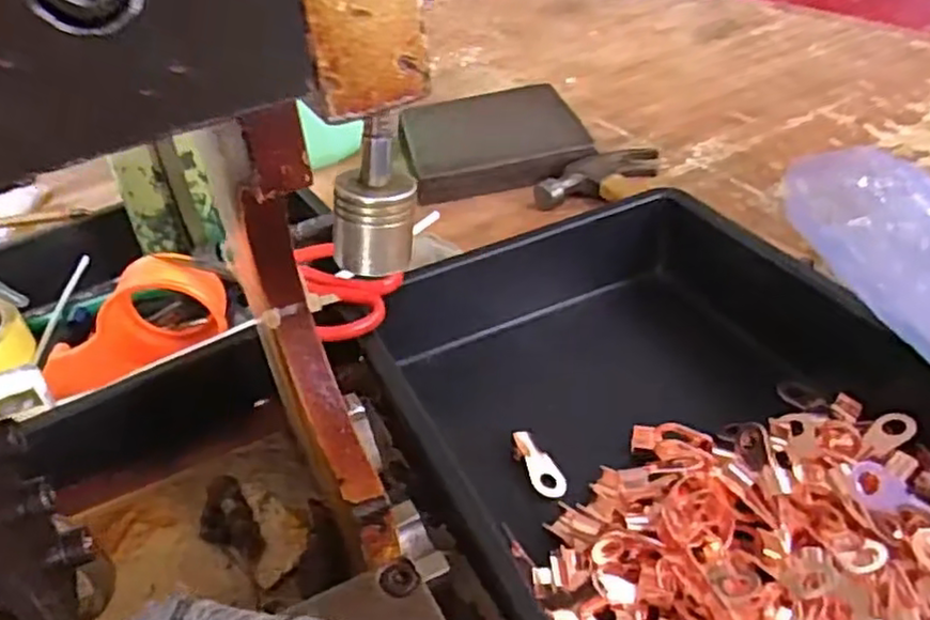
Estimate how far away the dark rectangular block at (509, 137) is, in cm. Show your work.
Edge pixels: (405, 160), (584, 126)
True span: about 17.6 cm
Span in pixels = sqrt((584 - 405)^2 + (160 - 126)^2) = 182 px
Focal length: about 730 px
Distance from the camera = focal length * true span / span in pixels = 730 * 17.6 / 182 = 70.6 cm
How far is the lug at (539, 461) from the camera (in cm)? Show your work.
Edge pixels: (513, 432), (560, 498)
True span: about 4.3 cm
Span in pixels = sqrt((560 - 513)^2 + (498 - 432)^2) = 81 px
Distance from the camera = focal length * true span / span in pixels = 730 * 4.3 / 81 = 38.8 cm
